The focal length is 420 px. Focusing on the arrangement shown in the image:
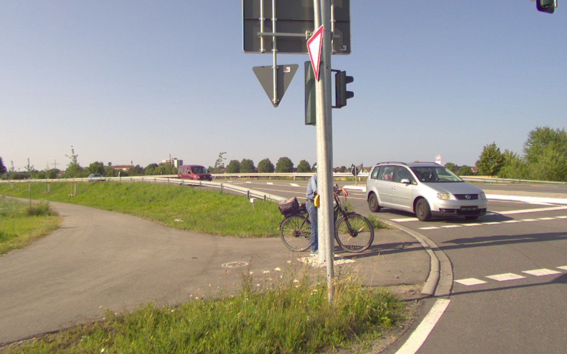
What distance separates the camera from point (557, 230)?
32.8ft

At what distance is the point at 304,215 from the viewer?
8.03 m

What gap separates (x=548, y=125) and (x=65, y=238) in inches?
3281

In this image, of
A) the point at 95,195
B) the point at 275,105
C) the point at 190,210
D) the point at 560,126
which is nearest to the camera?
the point at 275,105

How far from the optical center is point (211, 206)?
785 inches

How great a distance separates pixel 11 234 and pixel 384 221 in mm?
10579

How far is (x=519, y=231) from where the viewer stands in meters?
9.78

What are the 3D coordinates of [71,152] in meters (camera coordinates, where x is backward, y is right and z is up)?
(-50.70, -27.14, 2.97)

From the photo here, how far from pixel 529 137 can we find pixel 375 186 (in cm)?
7428

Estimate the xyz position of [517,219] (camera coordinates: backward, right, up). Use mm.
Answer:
(-11982, 6287, -1084)

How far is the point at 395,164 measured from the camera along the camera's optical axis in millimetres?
13674

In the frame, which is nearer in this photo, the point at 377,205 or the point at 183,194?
the point at 377,205

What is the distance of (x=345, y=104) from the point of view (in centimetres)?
732

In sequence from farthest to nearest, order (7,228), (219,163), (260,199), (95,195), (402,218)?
(219,163)
(95,195)
(260,199)
(7,228)
(402,218)

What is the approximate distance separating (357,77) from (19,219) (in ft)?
59.7

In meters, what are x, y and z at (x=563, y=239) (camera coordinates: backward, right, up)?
(-8.90, 5.52, -1.18)

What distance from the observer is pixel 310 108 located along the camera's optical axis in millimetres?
7485

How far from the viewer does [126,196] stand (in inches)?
1414

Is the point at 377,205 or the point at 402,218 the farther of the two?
the point at 377,205

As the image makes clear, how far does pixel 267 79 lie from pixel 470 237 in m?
5.23

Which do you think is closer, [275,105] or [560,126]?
[275,105]

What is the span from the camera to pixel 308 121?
7.53m

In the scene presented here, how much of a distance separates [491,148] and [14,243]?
47.4 metres
